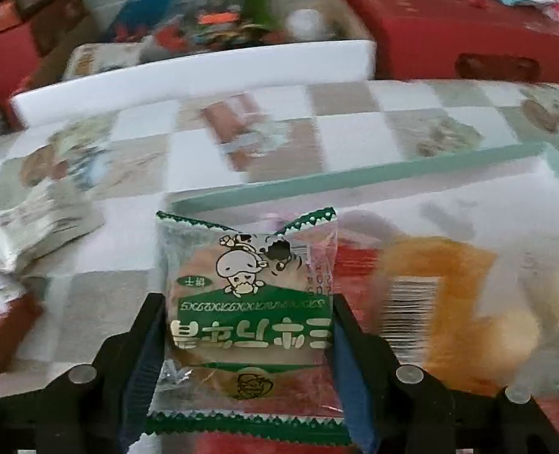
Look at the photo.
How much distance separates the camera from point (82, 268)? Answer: In this image, the depth of point (82, 268) is roughly 24 cm.
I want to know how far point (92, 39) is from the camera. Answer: In camera coordinates, point (92, 39) has a depth of 54 cm.
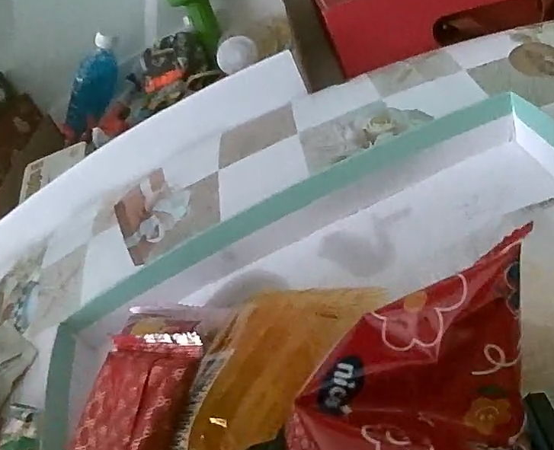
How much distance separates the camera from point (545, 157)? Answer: In this image, the depth of point (545, 157) is roughly 21 cm.
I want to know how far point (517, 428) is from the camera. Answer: In camera coordinates, point (517, 428) has a depth of 8 cm.
